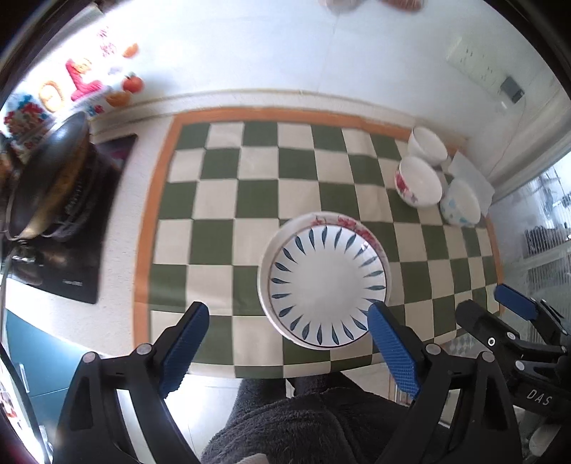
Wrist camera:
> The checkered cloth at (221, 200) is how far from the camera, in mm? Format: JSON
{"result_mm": 356}
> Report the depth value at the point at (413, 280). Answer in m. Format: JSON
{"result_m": 0.359}
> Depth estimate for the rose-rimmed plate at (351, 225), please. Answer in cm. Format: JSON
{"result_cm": 32.0}
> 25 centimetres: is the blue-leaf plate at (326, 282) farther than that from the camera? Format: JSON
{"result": true}
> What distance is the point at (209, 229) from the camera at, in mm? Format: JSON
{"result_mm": 340}
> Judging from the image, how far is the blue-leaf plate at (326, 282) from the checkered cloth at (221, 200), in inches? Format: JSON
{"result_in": 8.6}
